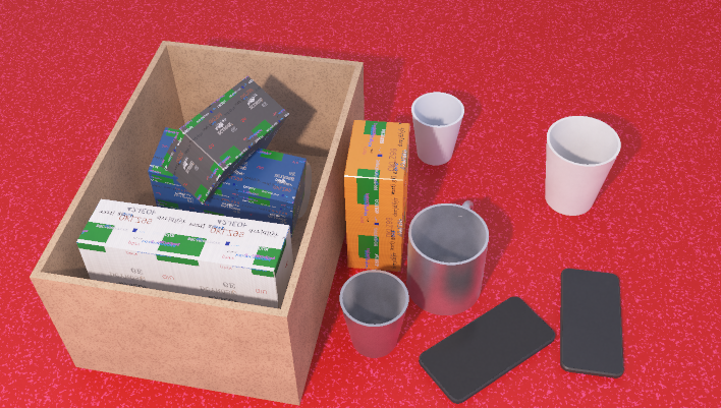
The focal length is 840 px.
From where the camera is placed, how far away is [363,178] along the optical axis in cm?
90.8

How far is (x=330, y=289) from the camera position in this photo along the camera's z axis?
3.312 feet

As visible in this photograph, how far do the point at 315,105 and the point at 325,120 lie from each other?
28mm

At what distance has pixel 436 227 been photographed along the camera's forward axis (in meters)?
0.995

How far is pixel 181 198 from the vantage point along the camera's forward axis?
970 mm

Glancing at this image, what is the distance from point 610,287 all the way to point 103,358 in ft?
1.927

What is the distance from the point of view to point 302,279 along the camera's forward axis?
2.733 ft

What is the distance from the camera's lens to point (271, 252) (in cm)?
83.4

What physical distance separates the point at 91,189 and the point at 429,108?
46.4 cm

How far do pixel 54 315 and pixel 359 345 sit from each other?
1.068ft

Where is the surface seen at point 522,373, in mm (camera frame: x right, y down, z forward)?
(180, 188, 930)

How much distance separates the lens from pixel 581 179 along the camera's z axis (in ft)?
3.334

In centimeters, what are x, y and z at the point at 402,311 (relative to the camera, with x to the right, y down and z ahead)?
(4.5, 11.4, 89.0)

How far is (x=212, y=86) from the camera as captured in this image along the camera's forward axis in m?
1.096

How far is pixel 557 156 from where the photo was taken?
39.63 inches

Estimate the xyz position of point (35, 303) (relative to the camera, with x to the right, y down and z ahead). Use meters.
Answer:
(-0.391, 0.120, 1.002)

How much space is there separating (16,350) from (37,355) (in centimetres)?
2.6

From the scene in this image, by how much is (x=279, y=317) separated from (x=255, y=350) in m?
0.073
